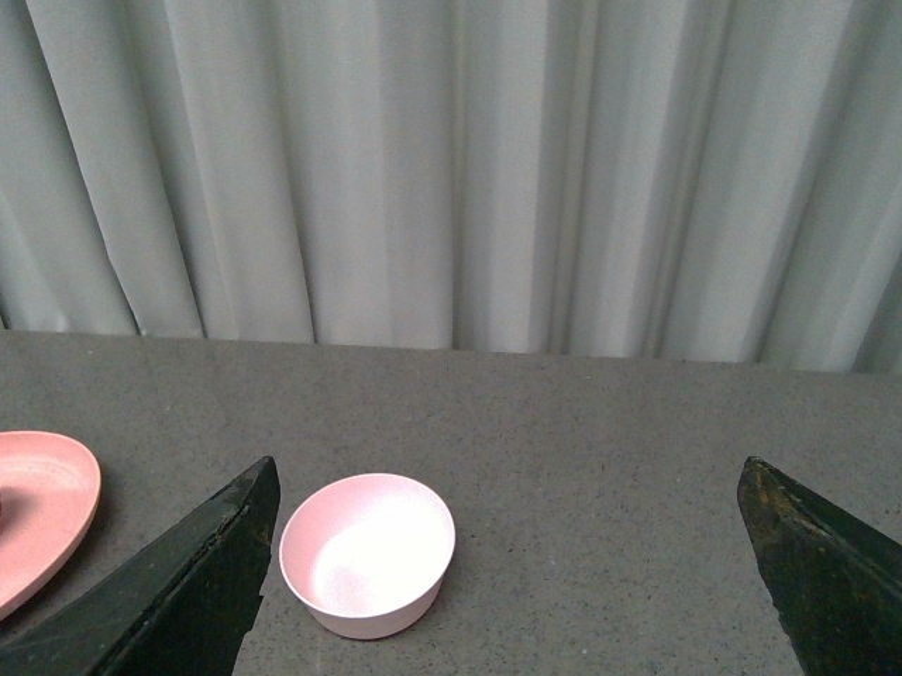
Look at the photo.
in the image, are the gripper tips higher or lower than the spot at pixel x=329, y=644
In the image, the gripper tips appear higher than the spot at pixel x=329, y=644.
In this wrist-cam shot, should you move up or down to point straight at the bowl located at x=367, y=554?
Down, in the image.
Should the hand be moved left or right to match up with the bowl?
I'd say left.
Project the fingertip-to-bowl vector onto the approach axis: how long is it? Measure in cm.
21.8 centimetres forward.
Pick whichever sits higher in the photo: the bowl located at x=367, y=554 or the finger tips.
In the photo, the finger tips appear higher than the bowl located at x=367, y=554.
